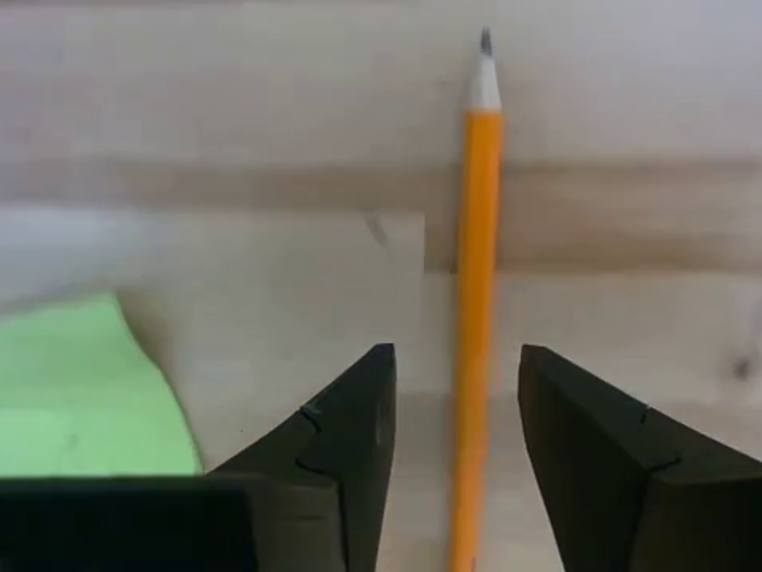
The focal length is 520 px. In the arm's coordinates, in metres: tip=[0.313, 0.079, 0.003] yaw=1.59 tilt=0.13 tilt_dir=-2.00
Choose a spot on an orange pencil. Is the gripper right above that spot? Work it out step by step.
Orange pencil: at (472, 286)
Spot straight below the gripper: (470, 338)
Gap right in the image ≈ 0.000 m
Gap up in the image ≈ 0.013 m
Image right, in the arm's axes = (cos(yaw), sin(yaw)) = (cos(1.59), sin(1.59)) = (-0.019, 1.000)
Image up, in the arm's axes = (-sin(yaw), cos(yaw)) = (-1.000, -0.019)
Move = gap right · image right + gap up · image up = 0.000 · (-0.019, 1.000) + 0.013 · (-1.000, -0.019) = (-0.013, 0.000) m
Target = tip + move = (0.313, 0.079) + (-0.013, 0.000) = (0.300, 0.079) m
Length of the move = √((-0.013)² + 0.000²) = 0.013 m
Lined up (within 0.02 m)? 0.013 < 0.02, so yes
